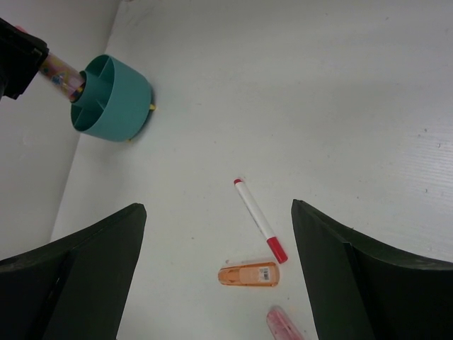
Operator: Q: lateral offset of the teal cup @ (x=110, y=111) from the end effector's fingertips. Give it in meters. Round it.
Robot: My estimate is 0.19 meters to the left.
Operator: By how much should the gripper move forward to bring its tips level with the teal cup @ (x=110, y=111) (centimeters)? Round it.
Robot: Something like 29 centimeters.
